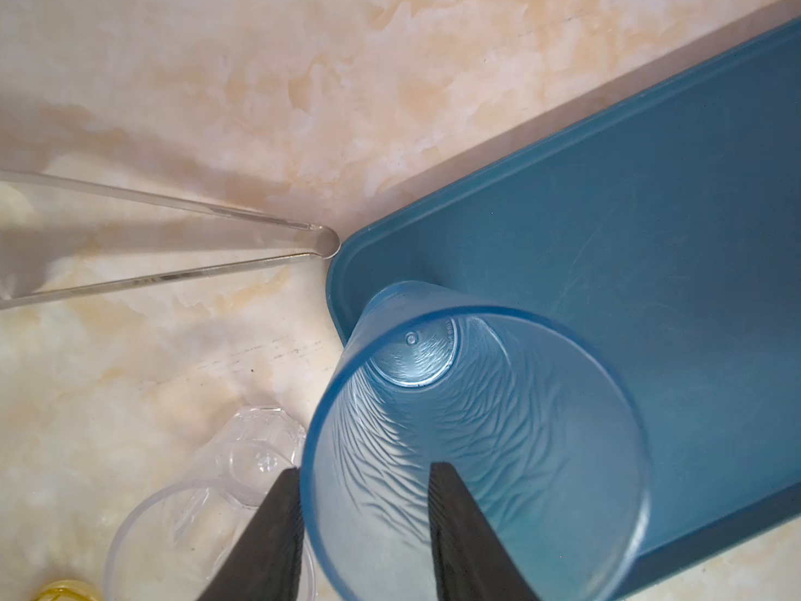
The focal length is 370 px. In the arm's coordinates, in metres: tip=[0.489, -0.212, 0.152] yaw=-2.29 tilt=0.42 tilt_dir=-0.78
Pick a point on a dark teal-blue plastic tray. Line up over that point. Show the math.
Dark teal-blue plastic tray: at (683, 225)
Where the gripper would land: (356, 358)
Offset right in the image ≈ 0.198 m
Offset up in the image ≈ 0.075 m
Image right, in the arm's axes = (cos(yaw), sin(yaw)) = (cos(-2.29), sin(-2.29)) = (-0.659, -0.752)
Image up, in the arm's axes = (-sin(yaw), cos(yaw)) = (0.752, -0.659)
Move = offset right × image right + offset up × image up = 0.198 × (-0.659, -0.752) + 0.075 × (0.752, -0.659) = (-0.074, -0.198) m
Target = tip + move = (0.489, -0.212) + (-0.074, -0.198) = (0.415, -0.410) m
Distance to move = √((-0.074)² + (-0.198)²) = 0.211 m
Lined up already (within 0.02 m)? 0.211 ≥ 0.02, so no
